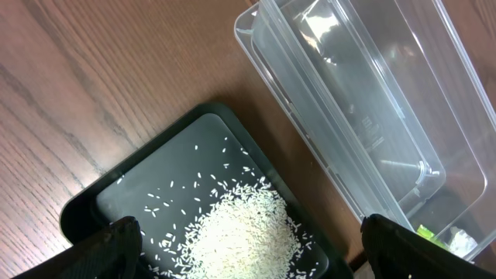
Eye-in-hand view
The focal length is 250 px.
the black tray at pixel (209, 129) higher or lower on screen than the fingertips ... higher
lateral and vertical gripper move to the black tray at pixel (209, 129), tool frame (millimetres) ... left 44 / down 39
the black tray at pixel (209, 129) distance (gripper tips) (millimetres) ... 193
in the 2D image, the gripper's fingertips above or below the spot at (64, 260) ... above
